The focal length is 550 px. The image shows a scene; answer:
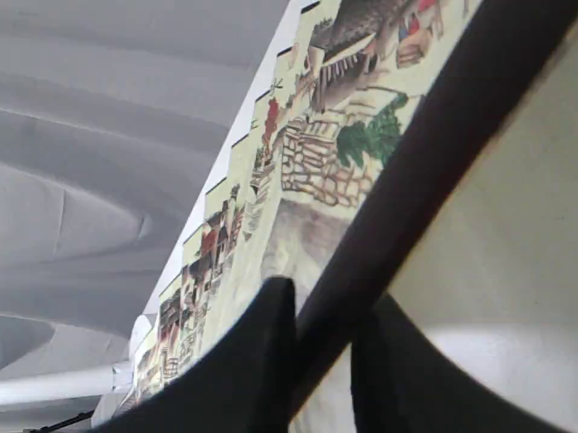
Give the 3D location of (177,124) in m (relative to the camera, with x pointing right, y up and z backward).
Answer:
(-0.308, 0.254, -1.517)

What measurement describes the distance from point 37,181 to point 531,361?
166.9 cm

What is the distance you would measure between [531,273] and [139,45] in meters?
1.26

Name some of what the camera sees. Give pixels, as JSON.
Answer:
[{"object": "painted fan", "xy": [306, 162]}]

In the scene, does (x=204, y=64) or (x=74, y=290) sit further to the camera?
(x=74, y=290)

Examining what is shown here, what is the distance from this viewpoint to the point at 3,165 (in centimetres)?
157.2

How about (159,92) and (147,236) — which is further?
(147,236)

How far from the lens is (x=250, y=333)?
0.09m

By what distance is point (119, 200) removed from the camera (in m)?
1.70

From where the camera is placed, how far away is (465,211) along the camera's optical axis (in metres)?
0.23

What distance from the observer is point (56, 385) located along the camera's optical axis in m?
0.64

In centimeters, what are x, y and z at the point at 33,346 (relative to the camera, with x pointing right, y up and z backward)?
(-110.0, -55.7, -247.8)

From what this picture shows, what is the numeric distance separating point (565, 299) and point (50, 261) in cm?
202.8

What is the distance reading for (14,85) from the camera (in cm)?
134.0

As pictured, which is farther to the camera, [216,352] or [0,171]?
[0,171]

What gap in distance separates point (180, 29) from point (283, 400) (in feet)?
4.27

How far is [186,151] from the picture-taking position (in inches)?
62.82

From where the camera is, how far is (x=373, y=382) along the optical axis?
85 millimetres
